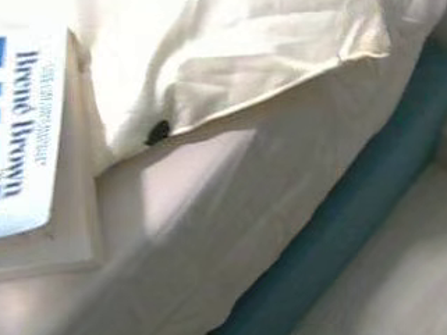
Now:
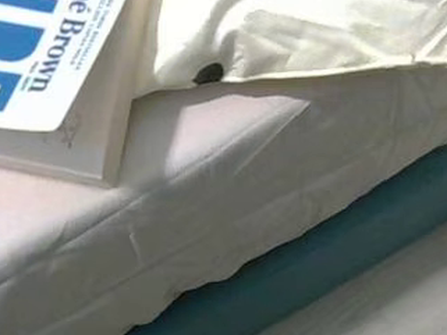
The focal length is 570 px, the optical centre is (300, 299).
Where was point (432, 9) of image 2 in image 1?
[338, 12]
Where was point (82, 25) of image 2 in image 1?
[32, 124]
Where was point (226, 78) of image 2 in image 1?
[174, 131]
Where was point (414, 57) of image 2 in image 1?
[339, 58]
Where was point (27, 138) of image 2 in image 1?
[13, 243]
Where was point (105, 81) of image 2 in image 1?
[69, 167]
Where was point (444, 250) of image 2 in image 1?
[403, 234]
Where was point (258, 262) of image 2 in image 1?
[247, 296]
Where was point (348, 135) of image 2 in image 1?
[297, 149]
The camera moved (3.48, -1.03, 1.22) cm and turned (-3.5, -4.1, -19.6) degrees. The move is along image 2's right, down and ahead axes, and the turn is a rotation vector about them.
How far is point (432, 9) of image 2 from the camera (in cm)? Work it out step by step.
Same point in image 1: (338, 12)
Lens distortion: small
Corrected for the turn = (338, 12) rotated by (3.5, 4.1, 19.6) degrees = (485, 2)
Parallax in x = 485 − 432 = 53 px
Pixels from centre = 485 − 300 = 185 px
Depth = (focal length × move right − pixels from centre × move ahead) / parallax = (570 × 3.48 − 185 × 1.22) / 53 = (1983.6 − 225.7) / 53 = 1757.9 / 53 = 33.2 cm
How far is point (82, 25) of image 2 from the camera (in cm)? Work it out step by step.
Same point in image 1: (32, 124)
Lens distortion: small
Corrected for the turn = (32, 124) rotated by (3.5, 4.1, 19.6) degrees = (153, 17)
Parallax in x = 153 − 82 = 71 px
Pixels from centre = 153 − 300 = -147 px
Depth = (focal length × move right − pixels from centre × move ahead) / parallax = (570 × 3.48 − (-147) × 1.22) / 71 = (1983.6 − (-179.34)) / 71 = 2162.94 / 71 = 30.5 cm
